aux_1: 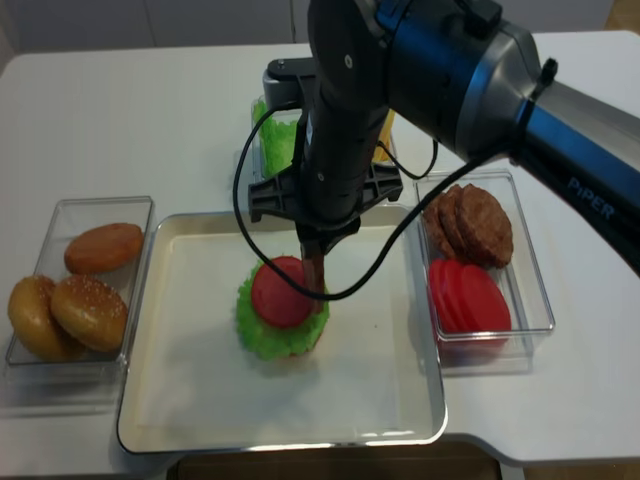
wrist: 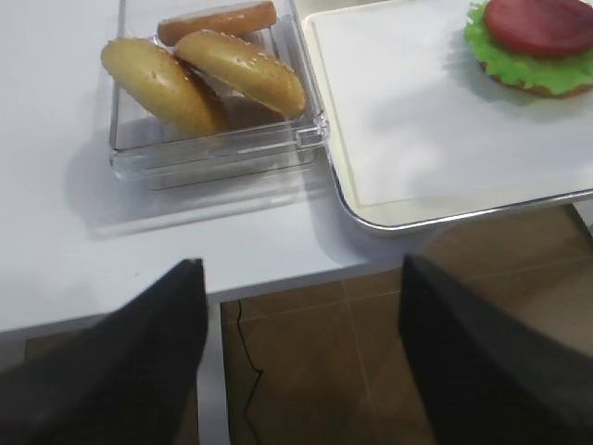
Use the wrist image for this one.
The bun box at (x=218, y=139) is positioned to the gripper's left.
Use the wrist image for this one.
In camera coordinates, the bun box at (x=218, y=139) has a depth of 28.3 centimetres.
